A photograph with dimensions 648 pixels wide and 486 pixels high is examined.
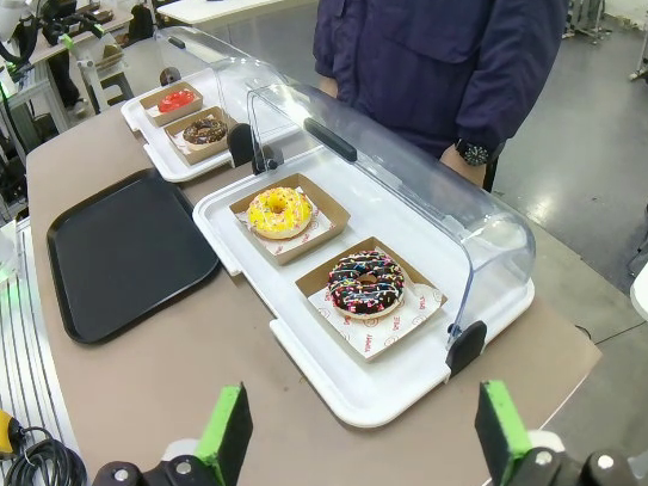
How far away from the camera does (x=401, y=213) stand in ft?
2.13

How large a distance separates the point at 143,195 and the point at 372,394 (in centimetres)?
55.4

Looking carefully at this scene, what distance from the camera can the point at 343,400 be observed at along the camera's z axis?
1.407 feet

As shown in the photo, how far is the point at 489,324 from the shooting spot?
467 millimetres

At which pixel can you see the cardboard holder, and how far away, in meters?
(331, 263), 0.555 meters

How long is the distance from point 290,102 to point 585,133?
268.5cm

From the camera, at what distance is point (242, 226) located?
648mm

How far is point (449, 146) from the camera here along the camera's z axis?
0.76 m

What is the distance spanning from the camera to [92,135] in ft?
3.10

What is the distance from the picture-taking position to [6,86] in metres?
1.64

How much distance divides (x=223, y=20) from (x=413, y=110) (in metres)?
1.35

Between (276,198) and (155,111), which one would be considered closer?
(276,198)

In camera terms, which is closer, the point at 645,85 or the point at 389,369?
the point at 389,369

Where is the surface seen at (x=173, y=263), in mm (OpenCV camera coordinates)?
(-227, 29, 621)

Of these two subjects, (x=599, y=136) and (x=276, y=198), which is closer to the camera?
(x=276, y=198)

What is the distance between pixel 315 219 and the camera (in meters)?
0.64

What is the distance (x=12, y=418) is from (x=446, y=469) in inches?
27.57

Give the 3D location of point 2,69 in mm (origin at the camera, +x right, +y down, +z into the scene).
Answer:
(-1705, -926, 1685)
